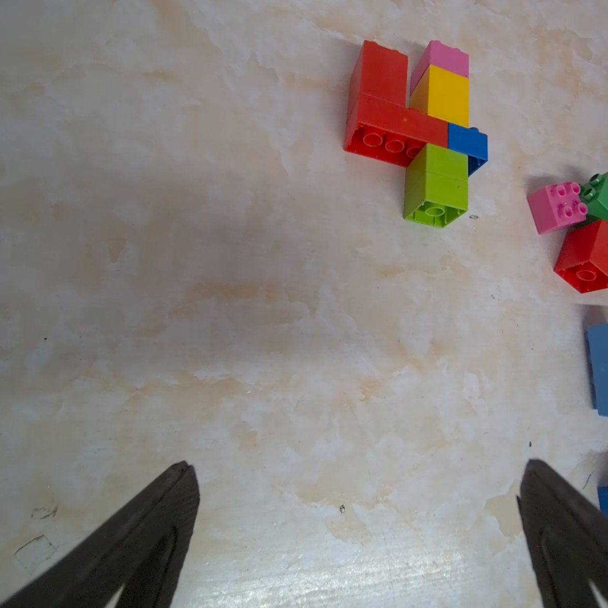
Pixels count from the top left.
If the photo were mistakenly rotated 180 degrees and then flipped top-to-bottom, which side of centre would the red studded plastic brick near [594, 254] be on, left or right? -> left
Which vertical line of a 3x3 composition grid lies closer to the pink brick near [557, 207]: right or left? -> right
